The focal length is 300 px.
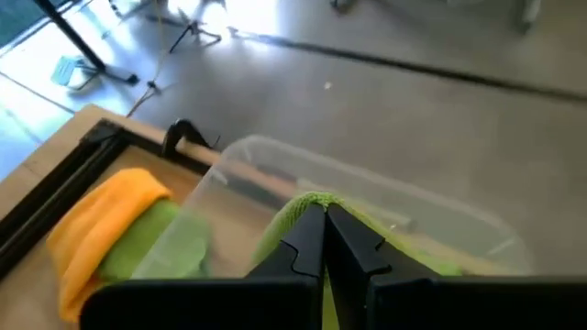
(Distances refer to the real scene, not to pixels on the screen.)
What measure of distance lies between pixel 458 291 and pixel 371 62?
6.376 feet

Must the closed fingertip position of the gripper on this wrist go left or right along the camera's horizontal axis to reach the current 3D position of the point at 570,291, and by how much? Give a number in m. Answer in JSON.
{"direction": "right", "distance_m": 0.021}

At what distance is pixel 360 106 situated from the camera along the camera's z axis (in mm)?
1642

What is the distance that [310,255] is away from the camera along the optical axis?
0.221ft

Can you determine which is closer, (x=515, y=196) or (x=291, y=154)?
(x=291, y=154)

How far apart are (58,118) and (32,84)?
58.9cm

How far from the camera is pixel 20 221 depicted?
0.458 meters

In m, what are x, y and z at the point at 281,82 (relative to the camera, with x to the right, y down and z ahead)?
(-0.118, -0.527, 1.860)

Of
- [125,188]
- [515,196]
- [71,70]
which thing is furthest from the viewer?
[71,70]

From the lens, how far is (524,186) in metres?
1.255

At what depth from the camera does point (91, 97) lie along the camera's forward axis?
206.0cm

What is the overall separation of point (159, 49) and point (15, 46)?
4.784 feet

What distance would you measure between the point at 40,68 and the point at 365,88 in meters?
2.577

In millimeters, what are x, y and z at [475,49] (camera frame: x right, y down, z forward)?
(1024, -682, 1728)

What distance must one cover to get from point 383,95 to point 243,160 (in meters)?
1.508

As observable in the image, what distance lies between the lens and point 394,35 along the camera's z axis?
191.7 cm

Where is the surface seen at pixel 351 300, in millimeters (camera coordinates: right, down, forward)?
(12, 32, 72)

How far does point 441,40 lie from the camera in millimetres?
1817

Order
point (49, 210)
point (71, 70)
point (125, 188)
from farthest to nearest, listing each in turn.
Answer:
point (71, 70), point (49, 210), point (125, 188)

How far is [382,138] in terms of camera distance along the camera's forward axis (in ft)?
4.938

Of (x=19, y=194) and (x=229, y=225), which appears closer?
(x=229, y=225)

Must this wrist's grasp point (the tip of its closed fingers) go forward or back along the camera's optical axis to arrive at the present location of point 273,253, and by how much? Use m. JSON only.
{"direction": "back", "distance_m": 0.040}

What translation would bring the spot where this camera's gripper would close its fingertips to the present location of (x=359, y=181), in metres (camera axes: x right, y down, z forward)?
(0.040, -0.006, 0.143)

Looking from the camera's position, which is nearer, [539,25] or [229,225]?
[229,225]

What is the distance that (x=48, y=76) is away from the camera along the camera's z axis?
229.6 centimetres

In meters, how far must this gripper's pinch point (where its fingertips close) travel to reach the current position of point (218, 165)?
0.190

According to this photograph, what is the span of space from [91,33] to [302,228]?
320.6 cm
